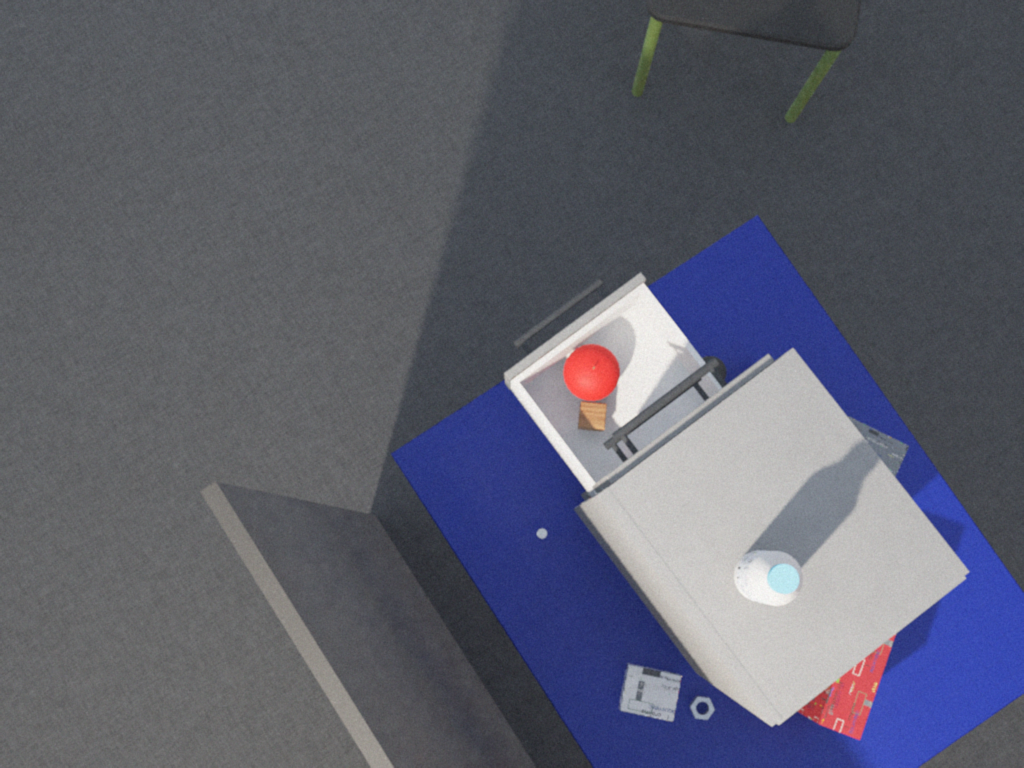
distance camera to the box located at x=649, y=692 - 1.80 meters
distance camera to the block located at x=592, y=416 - 1.70 meters
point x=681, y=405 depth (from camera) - 1.74 meters
